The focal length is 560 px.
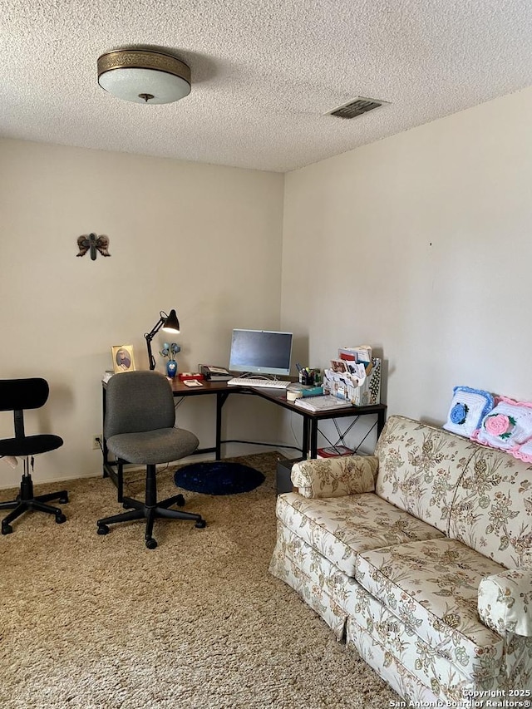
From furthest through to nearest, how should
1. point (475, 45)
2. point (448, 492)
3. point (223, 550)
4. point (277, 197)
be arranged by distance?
1. point (277, 197)
2. point (223, 550)
3. point (448, 492)
4. point (475, 45)

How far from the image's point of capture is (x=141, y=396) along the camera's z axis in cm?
360

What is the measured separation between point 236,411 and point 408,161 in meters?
2.44

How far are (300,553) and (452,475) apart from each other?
0.81 meters

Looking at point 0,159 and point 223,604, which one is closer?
point 223,604

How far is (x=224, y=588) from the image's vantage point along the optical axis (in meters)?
2.81

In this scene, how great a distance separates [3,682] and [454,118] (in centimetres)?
335

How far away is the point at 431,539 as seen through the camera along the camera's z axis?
97.9 inches

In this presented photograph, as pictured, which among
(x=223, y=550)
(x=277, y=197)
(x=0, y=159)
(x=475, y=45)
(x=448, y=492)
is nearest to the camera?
(x=475, y=45)

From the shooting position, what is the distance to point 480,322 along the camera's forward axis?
2.94m

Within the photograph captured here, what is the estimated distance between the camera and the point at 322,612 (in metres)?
2.53

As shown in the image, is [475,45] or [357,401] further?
[357,401]

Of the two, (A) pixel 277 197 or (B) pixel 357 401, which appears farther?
(A) pixel 277 197

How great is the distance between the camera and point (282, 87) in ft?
8.71

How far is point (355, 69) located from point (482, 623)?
2212mm

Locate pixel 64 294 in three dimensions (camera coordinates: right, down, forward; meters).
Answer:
(-1.45, -0.43, 4.05)

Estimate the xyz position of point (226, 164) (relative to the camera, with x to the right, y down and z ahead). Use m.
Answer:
(-0.31, -1.50, 4.45)

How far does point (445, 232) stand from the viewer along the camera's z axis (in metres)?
3.14

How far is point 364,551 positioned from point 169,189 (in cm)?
309

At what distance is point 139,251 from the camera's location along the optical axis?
4.25 meters

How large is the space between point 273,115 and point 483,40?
129 centimetres

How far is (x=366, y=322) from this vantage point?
3.81 meters

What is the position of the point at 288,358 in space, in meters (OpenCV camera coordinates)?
(0.17, 0.03, 4.27)
